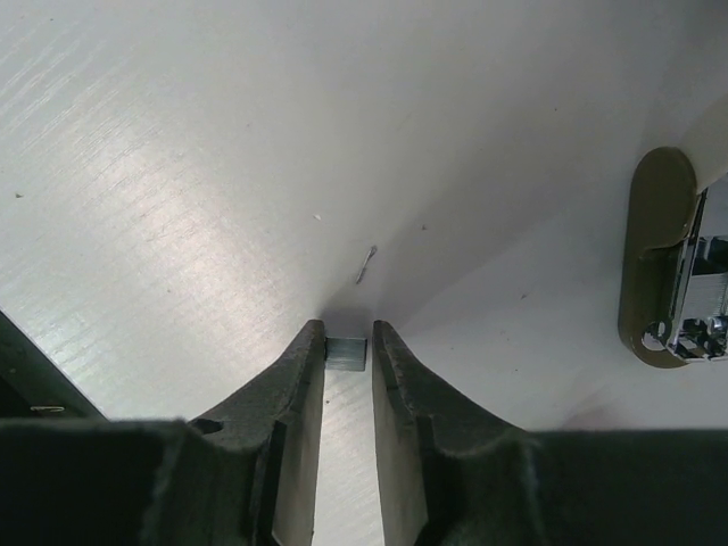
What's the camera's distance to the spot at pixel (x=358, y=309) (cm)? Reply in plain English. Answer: From the viewpoint of this photo, the spot at pixel (x=358, y=309) is 14.9 centimetres away.
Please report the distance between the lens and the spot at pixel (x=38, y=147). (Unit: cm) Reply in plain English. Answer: Seen from the camera, the spot at pixel (x=38, y=147) lies at a depth of 13.3 centimetres.
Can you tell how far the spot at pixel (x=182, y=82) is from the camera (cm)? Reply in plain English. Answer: The distance between the lens and the spot at pixel (x=182, y=82) is 12.9 centimetres.
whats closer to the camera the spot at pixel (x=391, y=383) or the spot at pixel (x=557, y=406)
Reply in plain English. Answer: In the comparison between the spot at pixel (x=391, y=383) and the spot at pixel (x=557, y=406), the closer to the camera is the spot at pixel (x=391, y=383).
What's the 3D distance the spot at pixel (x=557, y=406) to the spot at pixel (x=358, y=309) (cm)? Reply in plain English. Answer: Going straight from the spot at pixel (x=557, y=406) to the spot at pixel (x=358, y=309) covers 7.3 centimetres.
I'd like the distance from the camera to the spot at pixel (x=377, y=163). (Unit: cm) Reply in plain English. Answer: From the lens, the spot at pixel (x=377, y=163) is about 13.6 centimetres away.
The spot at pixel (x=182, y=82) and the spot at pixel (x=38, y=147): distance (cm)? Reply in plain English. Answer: The segment joining the spot at pixel (x=182, y=82) and the spot at pixel (x=38, y=147) has a length of 4.6 centimetres.
